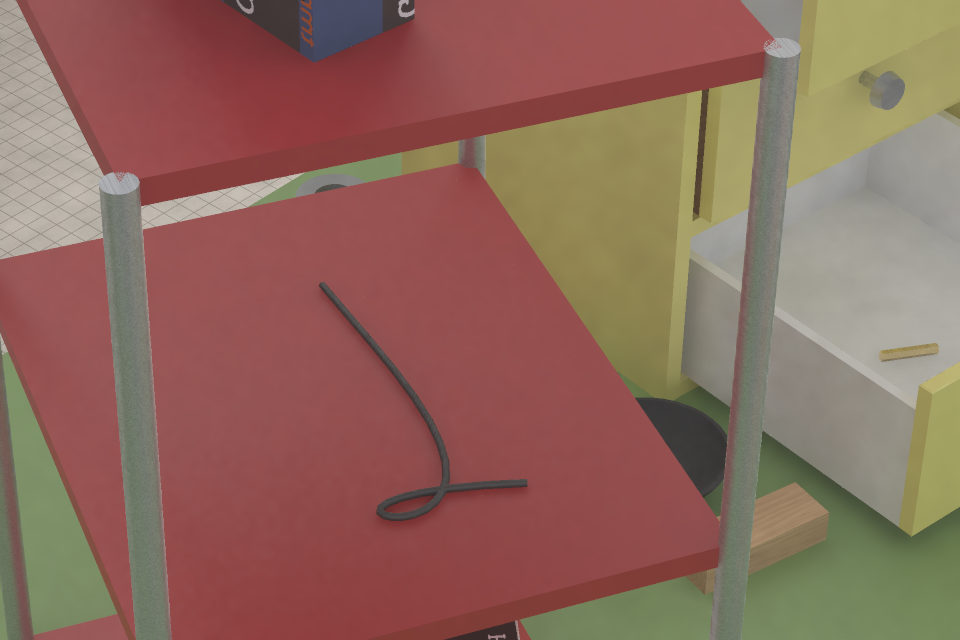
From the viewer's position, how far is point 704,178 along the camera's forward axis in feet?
6.254

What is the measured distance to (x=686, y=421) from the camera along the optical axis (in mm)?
1969

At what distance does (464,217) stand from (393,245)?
5.0cm

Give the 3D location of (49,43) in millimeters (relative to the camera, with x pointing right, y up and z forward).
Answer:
(-191, 123, 1245)

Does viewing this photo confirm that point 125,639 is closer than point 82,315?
No

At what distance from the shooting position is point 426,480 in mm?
1469

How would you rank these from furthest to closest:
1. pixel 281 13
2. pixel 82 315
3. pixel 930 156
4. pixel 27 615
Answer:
pixel 930 156, pixel 27 615, pixel 82 315, pixel 281 13

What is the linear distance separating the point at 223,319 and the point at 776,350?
0.491 m

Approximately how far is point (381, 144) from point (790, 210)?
39.12 inches

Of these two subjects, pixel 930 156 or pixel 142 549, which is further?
pixel 930 156

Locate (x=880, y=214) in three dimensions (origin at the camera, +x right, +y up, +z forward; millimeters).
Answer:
(311, 82, 2175)

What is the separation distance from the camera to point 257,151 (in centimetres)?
118.0

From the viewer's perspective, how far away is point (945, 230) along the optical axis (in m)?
2.152

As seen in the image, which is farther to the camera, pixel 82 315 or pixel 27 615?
pixel 27 615

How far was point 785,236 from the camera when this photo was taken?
2.150 meters

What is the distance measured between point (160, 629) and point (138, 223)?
0.231 m

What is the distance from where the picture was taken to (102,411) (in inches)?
59.42

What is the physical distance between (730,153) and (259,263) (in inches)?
16.30

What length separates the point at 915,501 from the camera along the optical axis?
73.40 inches

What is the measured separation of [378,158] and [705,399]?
0.387m

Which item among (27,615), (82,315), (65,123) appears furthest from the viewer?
(65,123)

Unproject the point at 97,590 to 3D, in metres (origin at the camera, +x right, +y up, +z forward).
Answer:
(-0.252, -0.178, 1.851)

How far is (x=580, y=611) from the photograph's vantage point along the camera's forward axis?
1.842m
